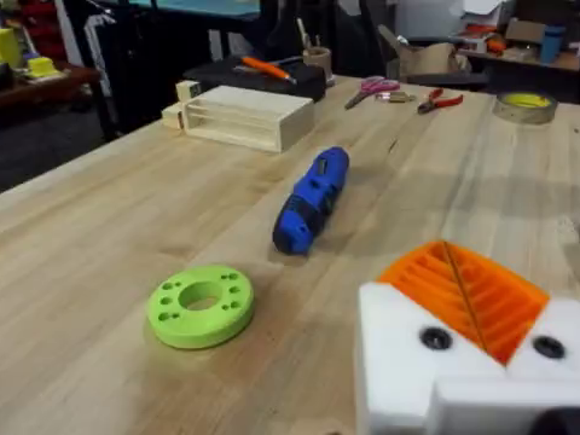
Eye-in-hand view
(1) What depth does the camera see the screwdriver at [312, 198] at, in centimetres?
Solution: Roughly 48.3 centimetres from the viewpoint.
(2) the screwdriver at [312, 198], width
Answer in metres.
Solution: About 0.050 metres across.
